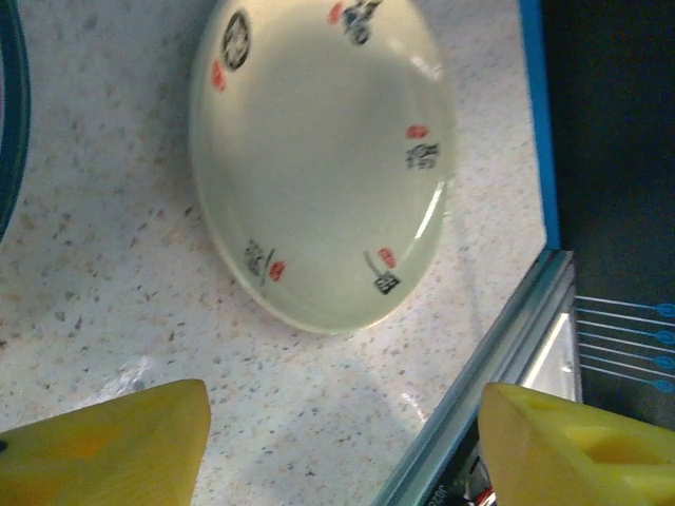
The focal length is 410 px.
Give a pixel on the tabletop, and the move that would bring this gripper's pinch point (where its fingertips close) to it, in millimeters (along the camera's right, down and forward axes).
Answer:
(105, 316), offset (-72, -15, 31)

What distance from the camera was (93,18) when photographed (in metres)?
0.113

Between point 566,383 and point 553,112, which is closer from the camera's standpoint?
point 553,112

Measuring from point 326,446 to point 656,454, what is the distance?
6.37 inches

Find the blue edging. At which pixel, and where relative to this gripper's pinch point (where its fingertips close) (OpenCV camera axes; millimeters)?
[537,104], offset (175, -165, 267)

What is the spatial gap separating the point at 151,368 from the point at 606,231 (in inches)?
17.12

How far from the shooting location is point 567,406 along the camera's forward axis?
7.6cm

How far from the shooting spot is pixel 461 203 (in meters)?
0.269

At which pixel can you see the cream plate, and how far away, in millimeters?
[322,158], 179 millimeters

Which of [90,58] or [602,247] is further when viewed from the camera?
[602,247]

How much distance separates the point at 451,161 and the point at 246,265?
138 millimetres

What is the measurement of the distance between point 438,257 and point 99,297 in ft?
0.621

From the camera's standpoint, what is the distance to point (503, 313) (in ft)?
1.104

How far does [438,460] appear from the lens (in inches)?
11.02

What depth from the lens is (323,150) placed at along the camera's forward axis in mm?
179

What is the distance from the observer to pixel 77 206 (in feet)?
0.379

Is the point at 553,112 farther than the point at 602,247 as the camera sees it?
No

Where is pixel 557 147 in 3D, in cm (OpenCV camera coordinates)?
(21.5, -10.3, 39.8)

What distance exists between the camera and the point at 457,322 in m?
0.281

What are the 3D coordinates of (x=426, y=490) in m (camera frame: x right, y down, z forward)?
(0.059, 0.158, 0.269)
